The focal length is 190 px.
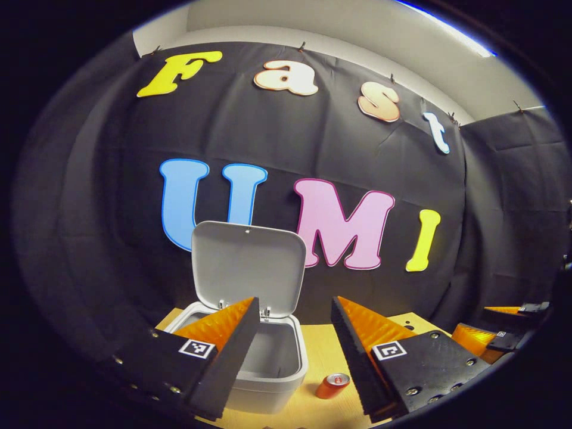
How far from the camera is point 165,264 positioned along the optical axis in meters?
0.535

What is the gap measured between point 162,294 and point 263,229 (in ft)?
1.938

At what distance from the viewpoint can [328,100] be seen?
1.832 feet

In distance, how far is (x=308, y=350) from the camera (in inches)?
18.90

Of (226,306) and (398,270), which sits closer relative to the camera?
(226,306)

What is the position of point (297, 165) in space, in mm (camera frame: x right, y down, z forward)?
(34, -168, 561)

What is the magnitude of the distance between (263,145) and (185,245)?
422mm

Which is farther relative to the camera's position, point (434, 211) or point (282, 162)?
point (434, 211)

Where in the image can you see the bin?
[272,363]

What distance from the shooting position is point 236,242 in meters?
0.301

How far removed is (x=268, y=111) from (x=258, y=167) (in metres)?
0.222

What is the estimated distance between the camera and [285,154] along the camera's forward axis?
554 millimetres

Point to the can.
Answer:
(333, 385)

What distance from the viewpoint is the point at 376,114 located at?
58.1 cm

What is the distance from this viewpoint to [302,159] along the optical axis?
561mm

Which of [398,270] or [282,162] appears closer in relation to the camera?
[282,162]

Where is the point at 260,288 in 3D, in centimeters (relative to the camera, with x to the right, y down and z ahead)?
(-4.7, 14.8, 31.4)

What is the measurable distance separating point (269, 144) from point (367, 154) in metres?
0.334

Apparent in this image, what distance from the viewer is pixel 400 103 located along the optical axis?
1.946ft
